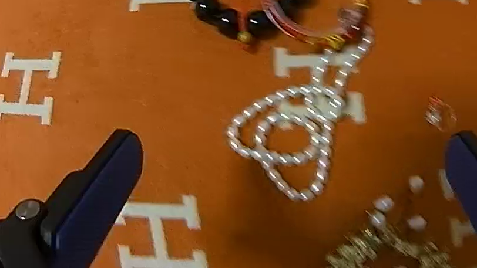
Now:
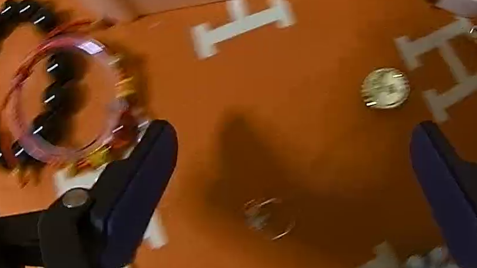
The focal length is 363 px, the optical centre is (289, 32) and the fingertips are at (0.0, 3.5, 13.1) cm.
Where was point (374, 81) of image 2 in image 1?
out of view
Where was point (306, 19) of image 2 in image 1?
[473, 3]
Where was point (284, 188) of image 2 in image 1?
[452, 99]
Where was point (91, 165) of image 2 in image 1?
[321, 49]
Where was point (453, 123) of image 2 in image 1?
out of view
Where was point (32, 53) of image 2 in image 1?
out of view
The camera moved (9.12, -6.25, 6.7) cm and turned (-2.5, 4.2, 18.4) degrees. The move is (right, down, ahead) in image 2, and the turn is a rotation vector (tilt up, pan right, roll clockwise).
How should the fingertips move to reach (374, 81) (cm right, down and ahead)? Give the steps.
Same point in image 1: out of view, so can't triangulate
Depth by eye ≈ 15.7 cm
Right of the camera = (x − centre x) × depth ÷ focal length = (374 − 289) × 15.7 ÷ 363 = 3.7 cm
Down from the camera = (y − centre y) × depth ÷ focal length = (81 − 32) × 15.7 ÷ 363 = 2.1 cm
From the fingertips = (right, down, depth) − fingertips = (3.7, 2.1, 15.7) − (0.0, 3.5, 13.1) = (3.7, -1.4, 2.6) cm
Would closing now pinch that exact spot? no
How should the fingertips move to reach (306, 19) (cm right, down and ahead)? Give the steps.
Same point in image 1: (473, 3)
Lens distortion: too large to triangulate
Depth by eye ≈ 17.3 cm
Right of the camera = (x − centre x) × depth ÷ focal length = (306 − 289) × 17.3 ÷ 363 = 0.8 cm
Down from the camera = (y − centre y) × depth ÷ focal length = (19 − 32) × 17.3 ÷ 363 = -0.6 cm
From the fingertips = (right, down, depth) − fingertips = (0.8, -0.6, 17.3) − (0.0, 3.5, 13.1) = (0.8, -4.1, 4.2) cm
Would closing now pinch that exact spot? no
